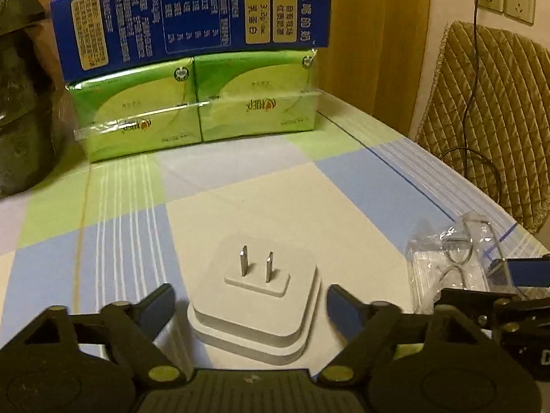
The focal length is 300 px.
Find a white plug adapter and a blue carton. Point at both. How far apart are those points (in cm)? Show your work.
White plug adapter: pixel (254, 301), depth: about 13.9 cm
Blue carton: pixel (130, 22), depth: about 21.5 cm
Gap across the image: about 24.7 cm
Depth gap = 21.5 - 13.9 = 7.6 cm
Straight-line distance = sqrt(gap across the image^2 + depth gap^2) = sqrt(24.7^2 + 7.6^2) = 25.8 cm
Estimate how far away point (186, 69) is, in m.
0.26
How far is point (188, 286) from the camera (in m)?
0.18
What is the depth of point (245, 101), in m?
0.29
